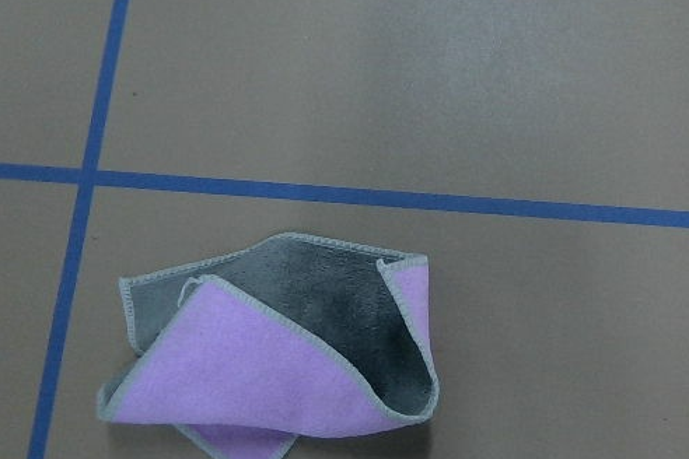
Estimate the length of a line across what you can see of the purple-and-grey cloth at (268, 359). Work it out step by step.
Actual span ≈ 18.7 cm
Opposite edges: (98, 408), (428, 314)
Span in pixels = √((428 - 98)² + (408 - 314)²) = 343 px
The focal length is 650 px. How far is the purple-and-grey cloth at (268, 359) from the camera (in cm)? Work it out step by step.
Distance from the camera = focal length · actual span / span in pixels = 650 · 18.7 / 343 = 35.4 cm
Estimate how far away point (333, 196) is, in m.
0.40
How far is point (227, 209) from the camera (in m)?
0.40
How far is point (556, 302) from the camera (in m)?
0.39
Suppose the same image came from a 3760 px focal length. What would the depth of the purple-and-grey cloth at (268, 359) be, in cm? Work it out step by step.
Distance from the camera = focal length · actual span / span in pixels = 3760 · 18.7 / 343 = 205.0 cm
